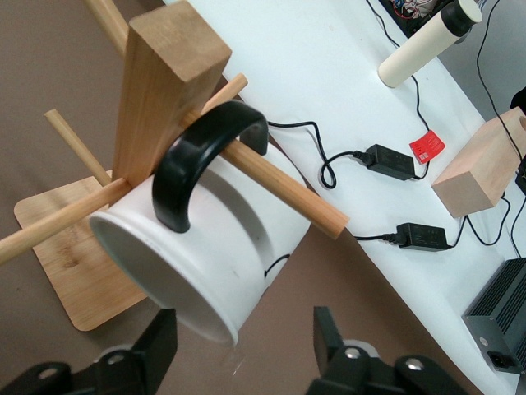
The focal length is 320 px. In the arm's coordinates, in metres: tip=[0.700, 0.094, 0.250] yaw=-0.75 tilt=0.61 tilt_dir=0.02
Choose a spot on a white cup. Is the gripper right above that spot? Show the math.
White cup: at (205, 271)
Where the gripper would land: (245, 321)
Gap right in the image ≈ -0.032 m
Gap up in the image ≈ 0.021 m
Image right, in the arm's axes = (cos(yaw), sin(yaw)) = (cos(-0.75), sin(-0.75)) = (0.732, -0.682)
Image up, in the arm's axes = (-sin(yaw), cos(yaw)) = (0.682, 0.732)
Move = gap right × image right + gap up × image up = -0.032 × (0.732, -0.682) + 0.021 × (0.682, 0.732) = (-0.009, 0.037) m
Target = tip + move = (0.700, 0.094) + (-0.009, 0.037) = (0.691, 0.131) m
Length of the move = √((-0.009)² + 0.037²) = 0.038 m
Lined up (within 0.02 m)? 0.038 ≥ 0.02, so no
